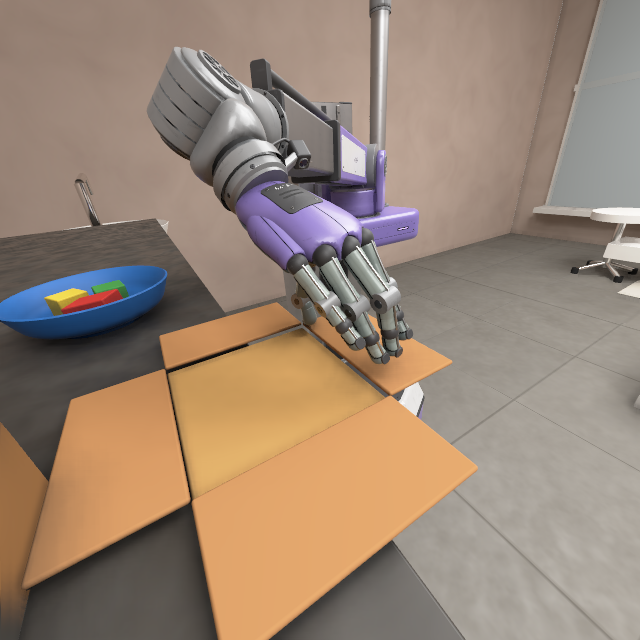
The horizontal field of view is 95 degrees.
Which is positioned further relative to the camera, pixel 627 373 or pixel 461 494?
pixel 627 373

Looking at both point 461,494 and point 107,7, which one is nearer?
point 461,494

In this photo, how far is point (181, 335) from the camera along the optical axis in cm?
31.3

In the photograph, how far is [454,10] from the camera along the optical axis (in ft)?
8.33

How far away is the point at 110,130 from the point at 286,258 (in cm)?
221.6

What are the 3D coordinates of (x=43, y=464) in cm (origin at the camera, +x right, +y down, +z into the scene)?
(-18.1, 9.5, 19.1)

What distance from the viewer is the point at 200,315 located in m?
0.38

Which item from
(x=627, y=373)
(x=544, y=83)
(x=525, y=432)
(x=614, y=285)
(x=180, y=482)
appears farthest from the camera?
(x=544, y=83)

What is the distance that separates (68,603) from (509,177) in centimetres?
488.4

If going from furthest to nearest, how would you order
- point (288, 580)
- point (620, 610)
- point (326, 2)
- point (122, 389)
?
1. point (326, 2)
2. point (620, 610)
3. point (122, 389)
4. point (288, 580)

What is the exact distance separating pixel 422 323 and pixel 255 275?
4.635ft

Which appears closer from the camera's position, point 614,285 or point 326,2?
point 326,2

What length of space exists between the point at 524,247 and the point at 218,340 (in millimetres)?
4283

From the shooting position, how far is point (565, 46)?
3.22 m

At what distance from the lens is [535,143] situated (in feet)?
12.15

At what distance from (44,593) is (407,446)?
18.6 cm

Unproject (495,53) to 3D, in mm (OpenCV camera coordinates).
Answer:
(1767, -2683, 2936)

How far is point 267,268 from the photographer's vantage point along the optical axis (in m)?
2.54

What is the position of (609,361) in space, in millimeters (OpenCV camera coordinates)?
(1572, 225, 1584)

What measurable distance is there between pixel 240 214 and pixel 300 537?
0.709ft

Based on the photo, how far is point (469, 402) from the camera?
54.74 inches

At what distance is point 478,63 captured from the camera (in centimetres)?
287.5

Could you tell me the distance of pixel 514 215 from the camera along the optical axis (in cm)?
415.1
